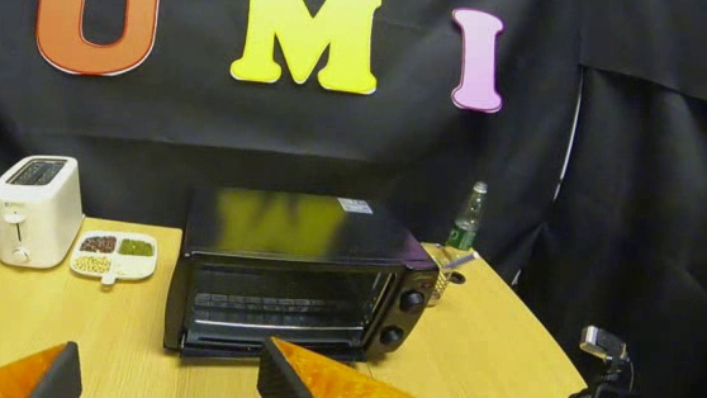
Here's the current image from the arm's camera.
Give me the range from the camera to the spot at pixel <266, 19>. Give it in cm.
76.0 centimetres.
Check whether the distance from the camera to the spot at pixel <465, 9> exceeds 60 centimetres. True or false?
True.
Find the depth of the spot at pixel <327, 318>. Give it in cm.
54.5 centimetres.
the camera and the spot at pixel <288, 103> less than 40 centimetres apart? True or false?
False.
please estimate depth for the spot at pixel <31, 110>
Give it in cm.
60.5 centimetres.
